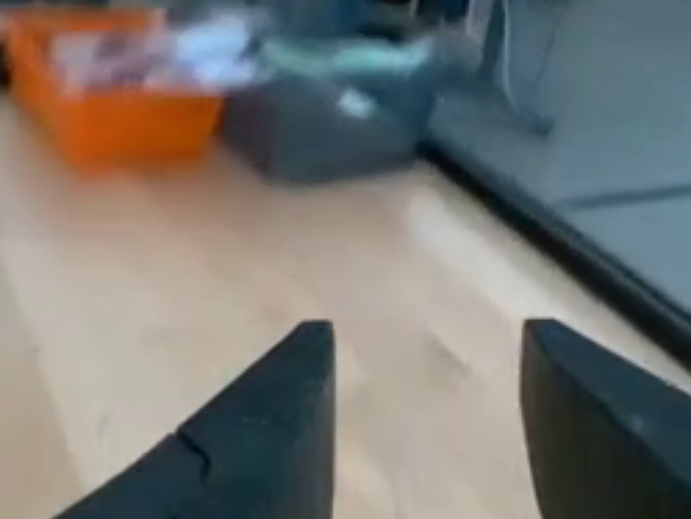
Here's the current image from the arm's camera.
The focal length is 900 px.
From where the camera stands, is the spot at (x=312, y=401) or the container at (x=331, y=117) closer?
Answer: spot at (x=312, y=401)
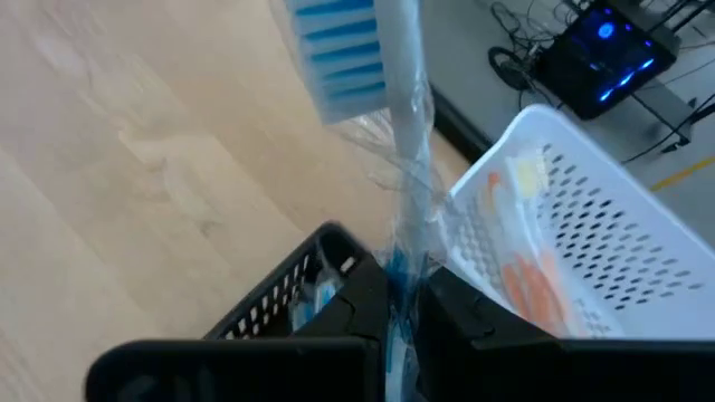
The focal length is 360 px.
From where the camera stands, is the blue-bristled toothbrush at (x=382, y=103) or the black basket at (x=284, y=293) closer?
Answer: blue-bristled toothbrush
